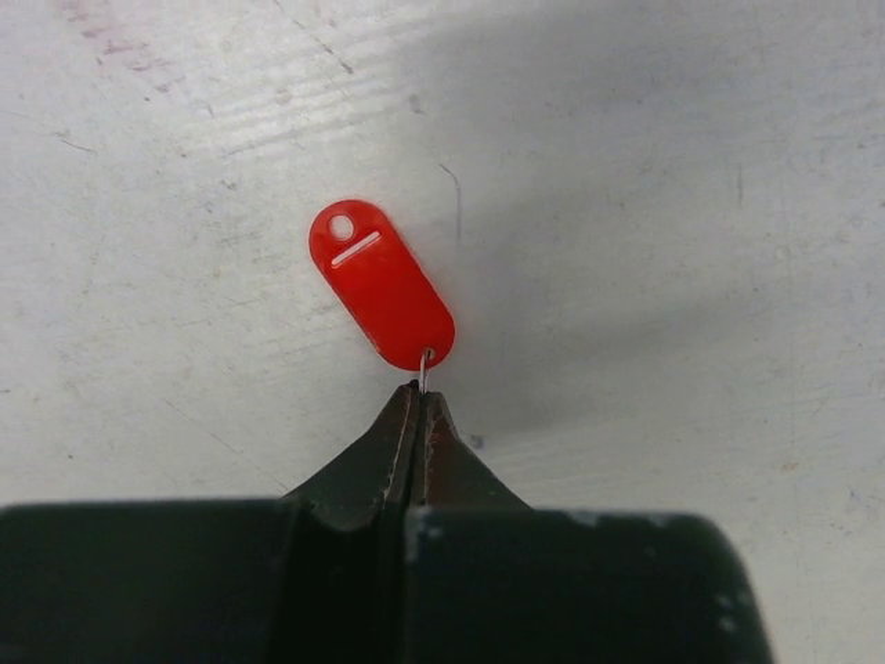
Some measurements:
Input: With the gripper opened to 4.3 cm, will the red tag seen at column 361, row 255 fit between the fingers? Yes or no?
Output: yes
